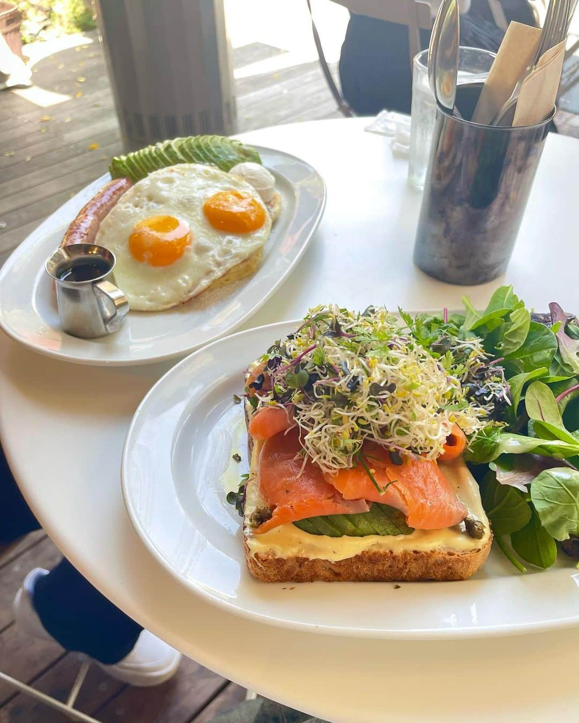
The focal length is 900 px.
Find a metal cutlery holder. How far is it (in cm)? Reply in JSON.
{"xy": [475, 197], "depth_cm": 57.0}
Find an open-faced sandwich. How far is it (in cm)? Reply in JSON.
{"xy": [365, 453], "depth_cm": 44.0}
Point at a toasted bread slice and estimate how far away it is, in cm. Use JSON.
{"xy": [367, 550], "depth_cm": 42.9}
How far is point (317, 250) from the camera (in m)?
0.665
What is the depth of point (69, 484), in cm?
47.9
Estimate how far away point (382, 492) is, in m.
0.427
